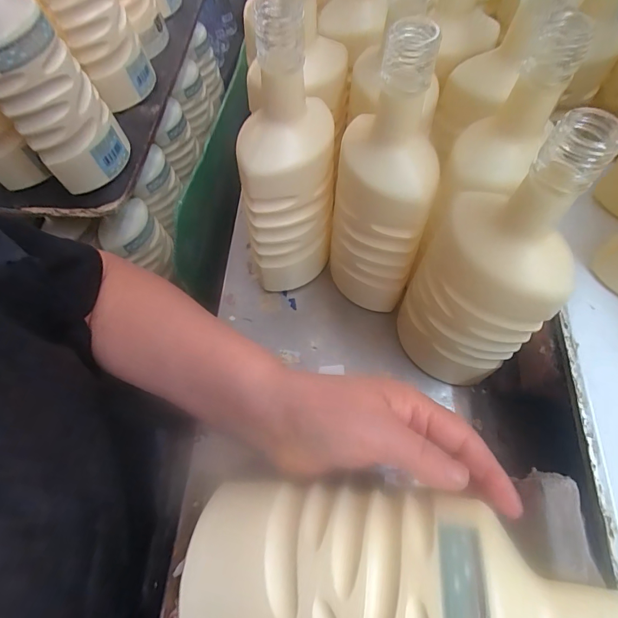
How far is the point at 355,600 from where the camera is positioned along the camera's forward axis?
18.3 centimetres

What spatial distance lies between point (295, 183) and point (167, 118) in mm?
478

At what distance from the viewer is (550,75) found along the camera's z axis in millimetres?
237

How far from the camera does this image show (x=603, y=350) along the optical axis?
0.27m

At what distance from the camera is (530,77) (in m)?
0.25

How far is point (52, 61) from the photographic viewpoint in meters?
0.37

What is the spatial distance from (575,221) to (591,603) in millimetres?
249

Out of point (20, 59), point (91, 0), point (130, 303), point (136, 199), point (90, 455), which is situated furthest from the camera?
point (136, 199)

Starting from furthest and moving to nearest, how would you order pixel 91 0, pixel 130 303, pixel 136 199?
pixel 136 199 > pixel 91 0 > pixel 130 303

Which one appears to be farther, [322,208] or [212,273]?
[212,273]

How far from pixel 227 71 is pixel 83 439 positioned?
1.10 m

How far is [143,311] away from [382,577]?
0.778 ft

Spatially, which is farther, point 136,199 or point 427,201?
point 136,199

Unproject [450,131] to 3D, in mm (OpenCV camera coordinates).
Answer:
(130, -162, 351)

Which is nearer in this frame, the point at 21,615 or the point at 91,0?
the point at 21,615

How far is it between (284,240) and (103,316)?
0.16 meters

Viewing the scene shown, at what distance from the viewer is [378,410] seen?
0.716 ft

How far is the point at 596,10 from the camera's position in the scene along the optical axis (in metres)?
0.34

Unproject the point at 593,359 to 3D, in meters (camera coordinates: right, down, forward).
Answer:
(0.198, 0.035, 0.264)

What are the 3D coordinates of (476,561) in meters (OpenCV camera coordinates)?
(0.078, 0.117, 0.179)

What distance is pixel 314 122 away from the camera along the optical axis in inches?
11.40

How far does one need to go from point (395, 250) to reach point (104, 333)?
0.24 metres

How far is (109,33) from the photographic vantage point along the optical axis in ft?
1.50
